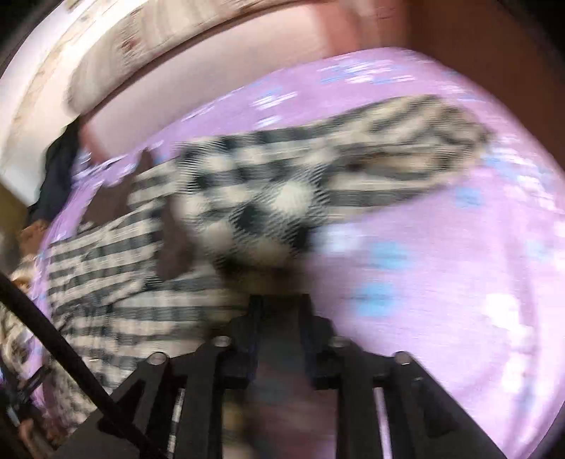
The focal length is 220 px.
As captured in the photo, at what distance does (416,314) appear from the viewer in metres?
0.108

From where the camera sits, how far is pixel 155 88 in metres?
0.364

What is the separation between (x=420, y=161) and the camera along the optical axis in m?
0.148

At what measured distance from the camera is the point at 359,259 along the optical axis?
13.8cm

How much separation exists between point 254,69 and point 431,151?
1.453ft

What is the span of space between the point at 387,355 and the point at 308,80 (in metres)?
0.370

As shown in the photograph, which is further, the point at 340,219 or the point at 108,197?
the point at 108,197

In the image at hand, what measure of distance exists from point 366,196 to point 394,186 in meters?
0.026

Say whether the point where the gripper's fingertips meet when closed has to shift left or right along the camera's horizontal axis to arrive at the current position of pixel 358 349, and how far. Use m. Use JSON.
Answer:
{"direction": "right", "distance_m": 0.029}

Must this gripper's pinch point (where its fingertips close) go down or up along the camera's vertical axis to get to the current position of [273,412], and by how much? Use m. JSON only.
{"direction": "down", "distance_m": 0.069}

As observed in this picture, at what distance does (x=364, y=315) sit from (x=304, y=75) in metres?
0.375

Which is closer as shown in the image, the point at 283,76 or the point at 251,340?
the point at 251,340

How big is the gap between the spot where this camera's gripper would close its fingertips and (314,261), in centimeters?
3.8

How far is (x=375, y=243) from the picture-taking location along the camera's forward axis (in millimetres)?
139

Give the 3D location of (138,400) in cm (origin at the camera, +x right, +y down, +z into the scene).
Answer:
(-4.8, 5.4, 4.8)

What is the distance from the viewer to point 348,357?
67 millimetres

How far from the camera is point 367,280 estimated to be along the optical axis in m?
0.129

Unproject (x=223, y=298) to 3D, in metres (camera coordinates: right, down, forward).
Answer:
(-0.039, 0.039, 0.146)

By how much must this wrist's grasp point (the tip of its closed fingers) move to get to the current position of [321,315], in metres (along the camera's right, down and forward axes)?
(0.025, 0.009, 0.000)

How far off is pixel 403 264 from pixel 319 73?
343 millimetres

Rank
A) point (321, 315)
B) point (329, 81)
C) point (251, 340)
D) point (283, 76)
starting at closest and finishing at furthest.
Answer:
point (251, 340) < point (321, 315) < point (329, 81) < point (283, 76)

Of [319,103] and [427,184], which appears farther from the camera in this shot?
[319,103]

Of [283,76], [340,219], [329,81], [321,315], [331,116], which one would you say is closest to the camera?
[321,315]

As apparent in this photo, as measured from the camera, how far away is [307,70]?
30.2 cm

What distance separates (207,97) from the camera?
41.7cm

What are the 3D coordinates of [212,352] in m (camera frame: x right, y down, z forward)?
(-0.024, 0.040, 0.070)

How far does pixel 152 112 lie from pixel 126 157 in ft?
0.459
